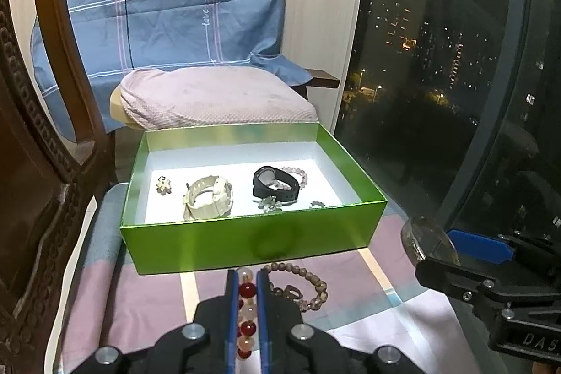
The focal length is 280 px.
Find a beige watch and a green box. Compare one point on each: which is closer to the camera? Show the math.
Beige watch: at (216, 184), depth ≈ 34.0 cm
Green box: at (226, 242), depth ≈ 26.9 cm
Depths: 26.9 < 34.0
Closer: green box
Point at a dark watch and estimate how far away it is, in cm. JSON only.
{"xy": [267, 176], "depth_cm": 39.6}
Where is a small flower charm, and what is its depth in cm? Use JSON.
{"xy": [162, 184], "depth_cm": 38.3}
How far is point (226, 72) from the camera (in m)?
0.646
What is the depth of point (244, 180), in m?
0.416
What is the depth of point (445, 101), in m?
0.699
